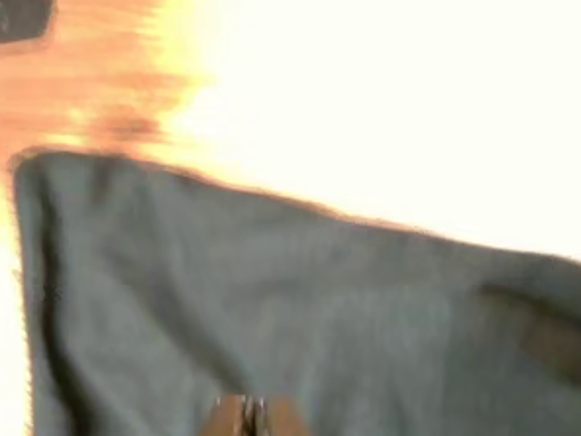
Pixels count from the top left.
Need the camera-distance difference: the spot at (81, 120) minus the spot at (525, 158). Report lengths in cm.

8.8 centimetres.

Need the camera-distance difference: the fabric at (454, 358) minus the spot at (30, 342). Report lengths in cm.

-6.8 centimetres.

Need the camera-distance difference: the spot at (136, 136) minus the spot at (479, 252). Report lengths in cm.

6.8 centimetres.

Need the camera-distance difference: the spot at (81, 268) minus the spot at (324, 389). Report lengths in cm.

4.5 centimetres.

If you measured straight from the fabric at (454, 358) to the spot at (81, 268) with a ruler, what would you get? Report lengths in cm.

14.6 centimetres.

